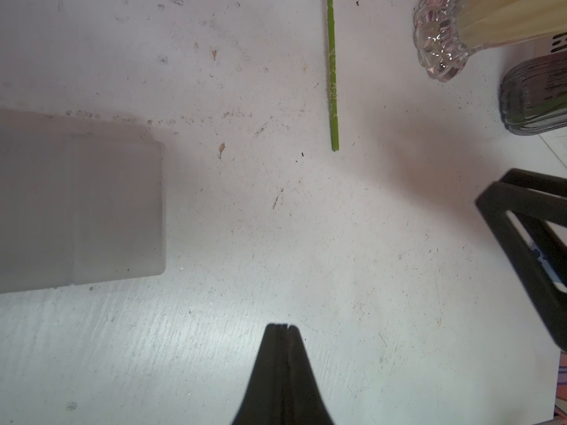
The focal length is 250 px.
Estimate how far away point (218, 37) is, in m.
0.176
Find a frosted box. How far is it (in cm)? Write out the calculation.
Pixel: (39, 207)
Endpoints: (44, 115), (44, 288)
Size in the image = 288 − 115 = 173 px
True size ≈ 8.4 cm
Distance = focal length × true size ÷ size in the image = 250 × 8.4 ÷ 173 = 12.1 cm
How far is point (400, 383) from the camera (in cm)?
27.4
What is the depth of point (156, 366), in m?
0.160
